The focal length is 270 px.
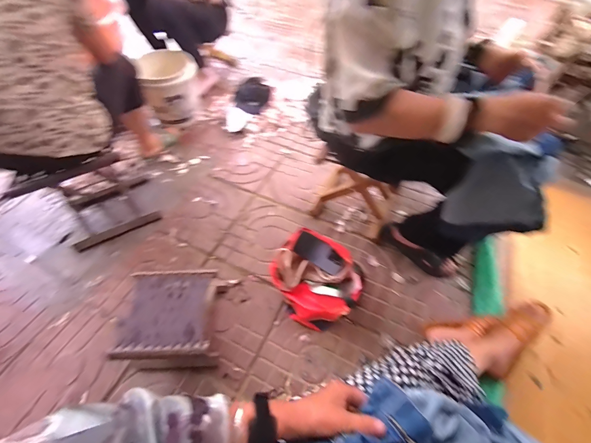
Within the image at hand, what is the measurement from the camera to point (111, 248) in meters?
1.007

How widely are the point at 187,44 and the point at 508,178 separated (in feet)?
5.821

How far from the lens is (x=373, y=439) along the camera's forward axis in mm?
342

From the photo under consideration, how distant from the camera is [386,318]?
0.861 metres

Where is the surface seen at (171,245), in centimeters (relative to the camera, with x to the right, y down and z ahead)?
(-46.2, 8.8, 100.8)

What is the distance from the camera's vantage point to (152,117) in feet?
4.537

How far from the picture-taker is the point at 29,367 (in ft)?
2.598

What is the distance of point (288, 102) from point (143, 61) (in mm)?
702

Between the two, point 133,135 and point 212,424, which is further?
point 133,135

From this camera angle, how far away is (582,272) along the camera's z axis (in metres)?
0.970

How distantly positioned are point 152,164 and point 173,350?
2.929ft

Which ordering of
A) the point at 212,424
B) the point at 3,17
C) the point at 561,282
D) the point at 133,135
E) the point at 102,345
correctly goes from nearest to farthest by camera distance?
1. the point at 212,424
2. the point at 3,17
3. the point at 102,345
4. the point at 561,282
5. the point at 133,135

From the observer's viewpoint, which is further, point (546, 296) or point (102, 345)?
point (546, 296)

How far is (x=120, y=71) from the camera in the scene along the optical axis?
913 millimetres

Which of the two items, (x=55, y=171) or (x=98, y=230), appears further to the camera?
(x=98, y=230)

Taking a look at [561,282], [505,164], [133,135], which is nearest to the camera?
[505,164]

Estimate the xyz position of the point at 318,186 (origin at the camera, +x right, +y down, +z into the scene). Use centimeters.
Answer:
(9.5, -15.2, 116.0)

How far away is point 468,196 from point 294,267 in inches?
20.12

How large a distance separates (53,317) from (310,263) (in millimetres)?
835

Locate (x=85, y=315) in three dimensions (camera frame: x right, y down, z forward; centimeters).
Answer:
(-67.1, 29.8, 86.5)

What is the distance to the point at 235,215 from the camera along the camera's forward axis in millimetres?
1092

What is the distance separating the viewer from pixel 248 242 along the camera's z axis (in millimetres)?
1022

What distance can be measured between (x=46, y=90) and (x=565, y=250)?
68.37 inches
